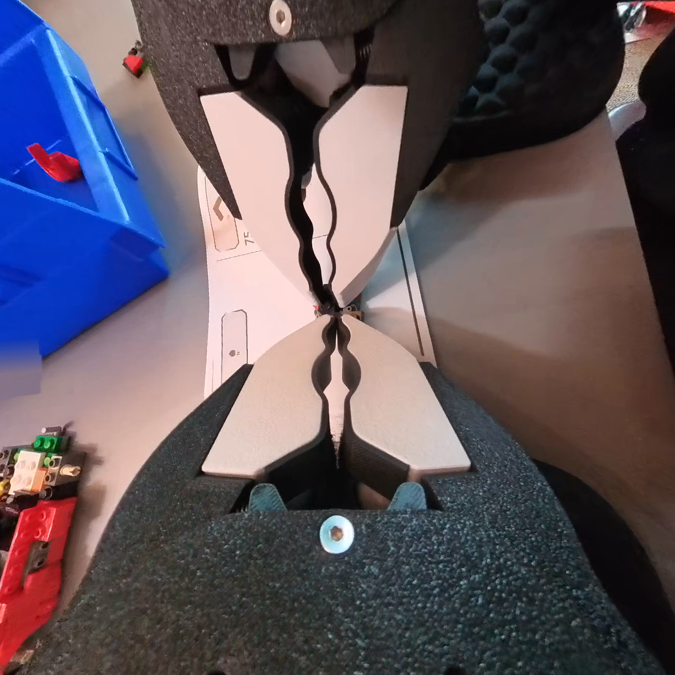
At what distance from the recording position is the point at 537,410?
5.26 inches

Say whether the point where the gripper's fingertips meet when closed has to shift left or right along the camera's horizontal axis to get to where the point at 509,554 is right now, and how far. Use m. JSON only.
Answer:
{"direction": "right", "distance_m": 0.029}

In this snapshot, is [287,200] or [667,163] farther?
[667,163]

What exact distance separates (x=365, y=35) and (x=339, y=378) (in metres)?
0.13

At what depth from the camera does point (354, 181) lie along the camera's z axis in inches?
3.80

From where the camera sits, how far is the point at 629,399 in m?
0.13

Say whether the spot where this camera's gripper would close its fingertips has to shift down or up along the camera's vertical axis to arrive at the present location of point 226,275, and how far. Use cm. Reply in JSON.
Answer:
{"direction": "up", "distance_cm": 3.2}

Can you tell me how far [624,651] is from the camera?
0.133ft

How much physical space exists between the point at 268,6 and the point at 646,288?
0.19 m

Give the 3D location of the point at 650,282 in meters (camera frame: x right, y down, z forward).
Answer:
(0.150, -0.026, 0.136)

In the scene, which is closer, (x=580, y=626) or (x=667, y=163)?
(x=580, y=626)

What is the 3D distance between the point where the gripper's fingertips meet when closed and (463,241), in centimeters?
8.6

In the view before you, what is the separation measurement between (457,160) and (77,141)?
0.748ft

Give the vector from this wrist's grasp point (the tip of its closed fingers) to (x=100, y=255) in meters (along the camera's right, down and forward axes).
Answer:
(-0.127, -0.036, 0.008)

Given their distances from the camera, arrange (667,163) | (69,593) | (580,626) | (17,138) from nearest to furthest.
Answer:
(580,626), (667,163), (69,593), (17,138)

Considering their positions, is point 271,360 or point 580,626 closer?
point 580,626

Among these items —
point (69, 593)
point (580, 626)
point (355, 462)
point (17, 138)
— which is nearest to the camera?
point (580, 626)

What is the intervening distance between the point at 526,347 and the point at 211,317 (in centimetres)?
18.1

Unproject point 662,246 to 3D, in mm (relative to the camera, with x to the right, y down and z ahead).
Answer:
(152, -42, 132)

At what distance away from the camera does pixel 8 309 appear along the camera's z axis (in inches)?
5.99

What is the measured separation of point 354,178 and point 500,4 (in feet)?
0.60

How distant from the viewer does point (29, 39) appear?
19.9cm

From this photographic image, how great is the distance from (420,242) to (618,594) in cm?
16.8

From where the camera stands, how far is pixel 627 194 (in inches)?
5.78

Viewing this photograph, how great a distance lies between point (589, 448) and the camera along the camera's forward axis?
0.13m

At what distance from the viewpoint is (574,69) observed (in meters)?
0.15

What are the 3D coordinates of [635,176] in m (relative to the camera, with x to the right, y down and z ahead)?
(0.155, -0.084, 0.147)
